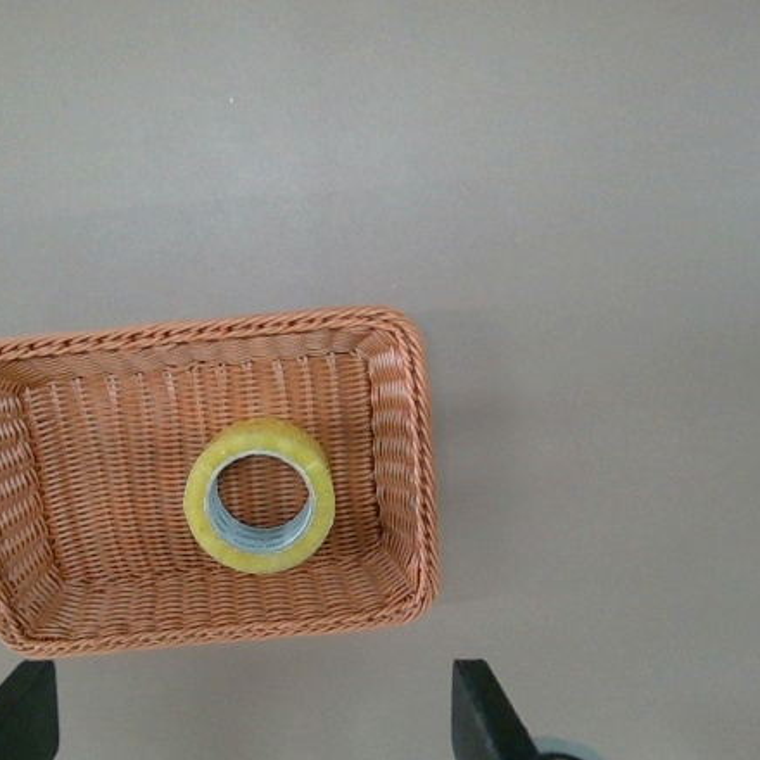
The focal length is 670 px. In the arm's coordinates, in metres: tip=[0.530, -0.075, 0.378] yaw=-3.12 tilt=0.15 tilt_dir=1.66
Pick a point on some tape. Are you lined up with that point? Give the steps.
Tape: at (246, 548)
Spot straight below the gripper: (280, 390)
Error right in the image: about -0.028 m
Error up in the image: about -0.113 m
Image right, in the arm's axes = (cos(yaw), sin(yaw)) = (cos(-3.12), sin(-3.12)) = (-1.000, -0.022)
Image up, in the arm's axes = (-sin(yaw), cos(yaw)) = (0.022, -1.000)
Move = error right * image right + error up * image up = -0.028 * (-1.000, -0.022) + (-0.113) * (0.022, -1.000) = (0.026, 0.114) m
New position = tip + move = (0.530, -0.075) + (0.026, 0.114) = (0.556, 0.039) m
Distance to move = sqrt(0.026^2 + 0.114^2) = 0.117 m
Lined up (within 0.02 m)? 0.117 >= 0.02, so no
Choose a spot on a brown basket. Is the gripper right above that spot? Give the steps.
Brown basket: at (76, 430)
Spot straight below the gripper: (280, 390)
Error right in the image: about -0.164 m
Error up in the image: about -0.029 m
Image right, in the arm's axes = (cos(yaw), sin(yaw)) = (cos(-3.12), sin(-3.12)) = (-1.000, -0.022)
Image up, in the arm's axes = (-sin(yaw), cos(yaw)) = (0.022, -1.000)
Move = error right * image right + error up * image up = -0.164 * (-1.000, -0.022) + (-0.029) * (0.022, -1.000) = (0.163, 0.033) m
New position = tip + move = (0.530, -0.075) + (0.163, 0.033) = (0.693, -0.042) m
Distance to move = sqrt(0.163^2 + 0.033^2) = 0.166 m
Lined up (within 0.02 m)? 0.166 >= 0.02, so no
